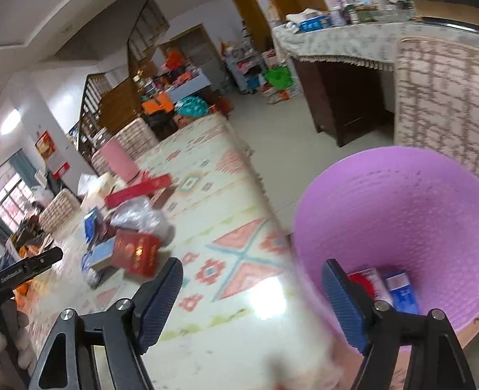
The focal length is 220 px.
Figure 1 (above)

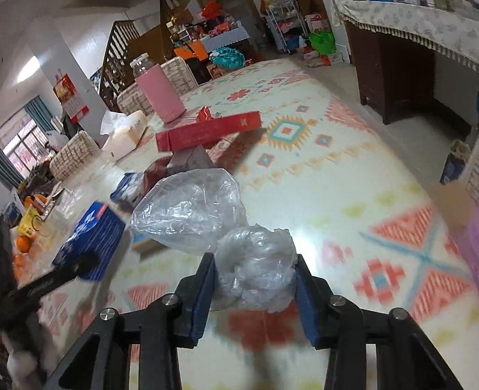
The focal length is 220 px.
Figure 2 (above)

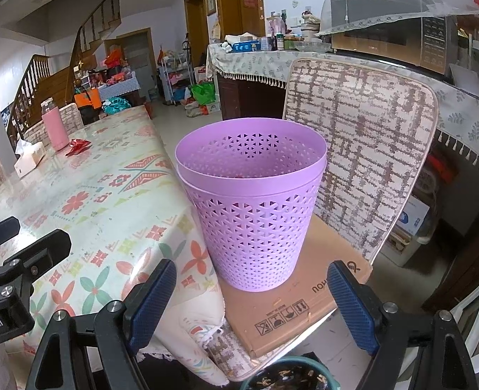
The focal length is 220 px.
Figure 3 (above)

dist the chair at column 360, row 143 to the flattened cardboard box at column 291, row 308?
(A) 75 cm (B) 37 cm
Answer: B
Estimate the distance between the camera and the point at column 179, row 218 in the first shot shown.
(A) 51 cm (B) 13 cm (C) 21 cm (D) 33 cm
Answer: D
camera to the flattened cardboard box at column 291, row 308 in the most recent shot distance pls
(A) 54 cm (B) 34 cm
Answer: B
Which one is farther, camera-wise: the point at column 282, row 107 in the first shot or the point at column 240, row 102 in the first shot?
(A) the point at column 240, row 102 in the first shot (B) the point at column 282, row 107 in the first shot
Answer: A
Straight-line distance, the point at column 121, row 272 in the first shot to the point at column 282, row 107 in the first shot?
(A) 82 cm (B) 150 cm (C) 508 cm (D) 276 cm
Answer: D
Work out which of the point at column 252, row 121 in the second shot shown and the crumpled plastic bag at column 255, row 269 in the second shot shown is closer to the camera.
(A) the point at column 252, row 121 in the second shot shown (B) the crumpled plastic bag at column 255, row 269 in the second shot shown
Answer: B
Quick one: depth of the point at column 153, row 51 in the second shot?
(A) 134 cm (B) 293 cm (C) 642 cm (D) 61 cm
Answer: B
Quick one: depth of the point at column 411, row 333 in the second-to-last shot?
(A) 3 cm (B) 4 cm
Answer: B
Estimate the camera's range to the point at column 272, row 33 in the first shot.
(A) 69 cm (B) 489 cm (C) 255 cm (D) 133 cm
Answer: D
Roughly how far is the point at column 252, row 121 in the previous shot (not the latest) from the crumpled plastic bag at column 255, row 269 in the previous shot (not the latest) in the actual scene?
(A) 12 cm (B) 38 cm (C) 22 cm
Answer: C
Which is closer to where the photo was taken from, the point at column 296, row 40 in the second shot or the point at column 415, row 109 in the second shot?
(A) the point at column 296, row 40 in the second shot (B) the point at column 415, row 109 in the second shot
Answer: B
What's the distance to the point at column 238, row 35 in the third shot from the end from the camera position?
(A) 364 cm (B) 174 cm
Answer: A
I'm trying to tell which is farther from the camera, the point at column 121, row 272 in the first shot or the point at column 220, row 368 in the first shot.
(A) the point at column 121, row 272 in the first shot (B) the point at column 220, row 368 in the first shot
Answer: A
